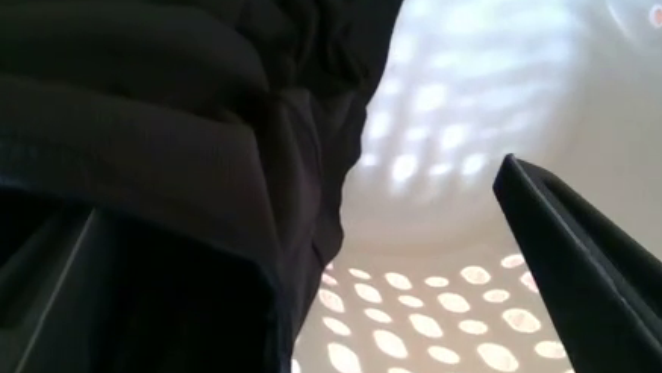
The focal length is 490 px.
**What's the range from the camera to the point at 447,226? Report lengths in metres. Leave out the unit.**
0.450

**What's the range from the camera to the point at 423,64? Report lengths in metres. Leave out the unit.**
0.432

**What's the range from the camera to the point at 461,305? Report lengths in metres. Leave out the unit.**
0.345

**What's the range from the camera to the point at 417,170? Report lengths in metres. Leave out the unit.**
0.443

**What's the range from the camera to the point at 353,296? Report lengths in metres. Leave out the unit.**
0.323

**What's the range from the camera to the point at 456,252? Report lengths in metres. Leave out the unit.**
0.426

